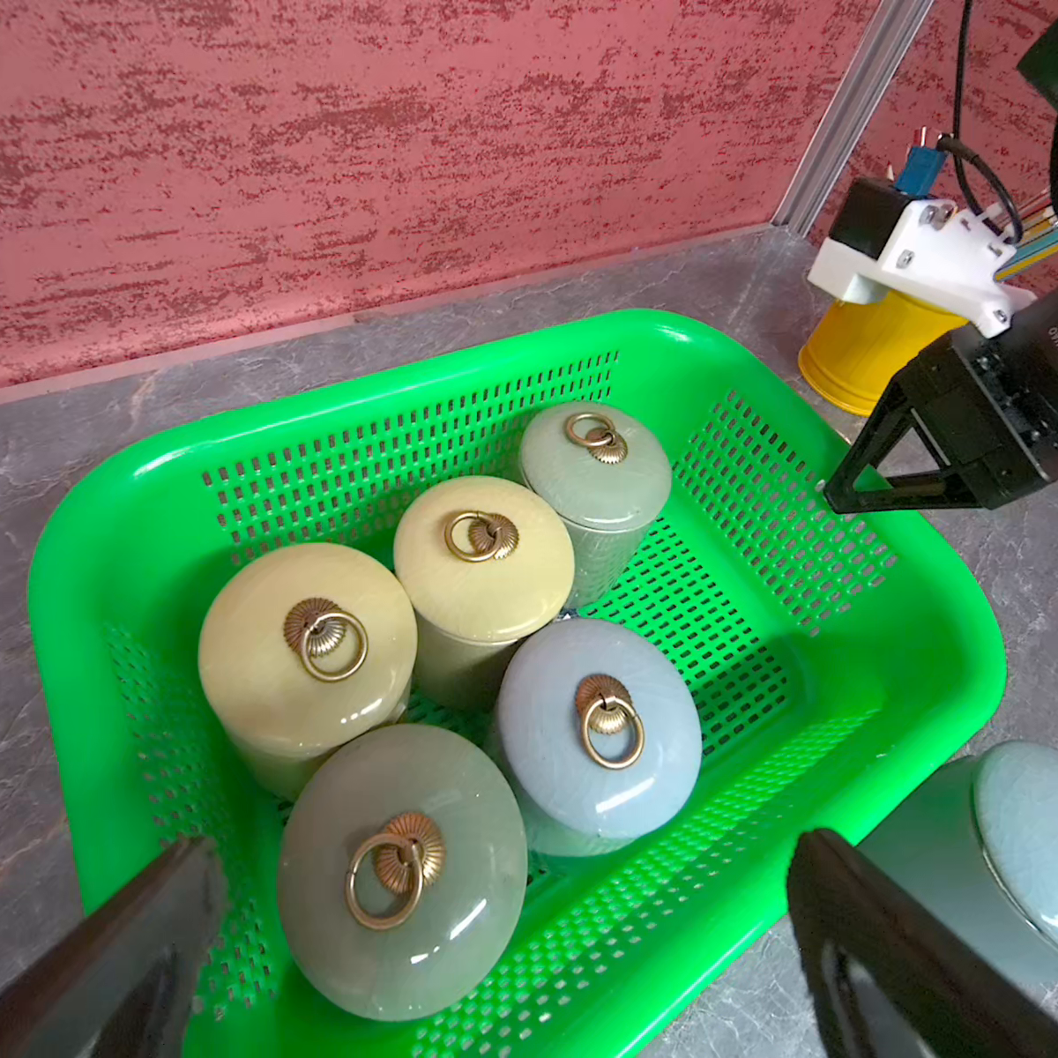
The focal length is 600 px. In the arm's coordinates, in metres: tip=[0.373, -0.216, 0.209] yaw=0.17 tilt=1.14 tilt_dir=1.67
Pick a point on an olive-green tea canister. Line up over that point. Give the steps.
Olive-green tea canister: at (402, 869)
Going straight down, the gripper lands at: (446, 935)
Offset right in the image: about -0.015 m
Offset up in the image: about 0.016 m
Image right, in the arm's axes = (cos(yaw), sin(yaw)) = (cos(0.17), sin(0.17)) = (0.986, 0.169)
Image up, in the arm's axes = (-sin(yaw), cos(yaw)) = (-0.169, 0.986)
Move = offset right * image right + offset up * image up = -0.015 * (0.986, 0.169) + 0.016 * (-0.169, 0.986) = (-0.017, 0.013) m
Target = tip + move = (0.373, -0.216) + (-0.017, 0.013) = (0.356, -0.203) m
Length of the move = sqrt((-0.017)^2 + 0.013^2) = 0.021 m
Lined up before the move (within 0.02 m)? 0.021 >= 0.02, so no
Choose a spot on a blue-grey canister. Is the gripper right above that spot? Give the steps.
Blue-grey canister: at (599, 732)
Going straight down, the gripper lands at: (446, 935)
Offset right in the image: about 0.053 m
Offset up in the image: about 0.061 m
Image right, in the arm's axes = (cos(yaw), sin(yaw)) = (cos(0.17), sin(0.17)) = (0.986, 0.169)
Image up, in the arm's axes = (-sin(yaw), cos(yaw)) = (-0.169, 0.986)
Move = offset right * image right + offset up * image up = 0.053 * (0.986, 0.169) + 0.061 * (-0.169, 0.986) = (0.042, 0.069) m
Target = tip + move = (0.373, -0.216) + (0.042, 0.069) = (0.415, -0.147) m
Length of the move = sqrt(0.042^2 + 0.069^2) = 0.081 m
Lined up (within 0.02 m)? 0.081 >= 0.02, so no
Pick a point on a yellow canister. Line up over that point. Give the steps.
Yellow canister: at (304, 650)
Going straight down, the gripper lands at: (446, 935)
Offset right in the image: about -0.057 m
Offset up in the image: about 0.081 m
Image right, in the arm's axes = (cos(yaw), sin(yaw)) = (cos(0.17), sin(0.17)) = (0.986, 0.169)
Image up, in the arm's axes = (-sin(yaw), cos(yaw)) = (-0.169, 0.986)
Move = offset right * image right + offset up * image up = -0.057 * (0.986, 0.169) + 0.081 * (-0.169, 0.986) = (-0.070, 0.070) m
Target = tip + move = (0.373, -0.216) + (-0.070, 0.070) = (0.303, -0.146) m
Length of the move = sqrt((-0.070)^2 + 0.070^2) = 0.099 m
Lined up before the move (within 0.02 m)? 0.099 >= 0.02, so no
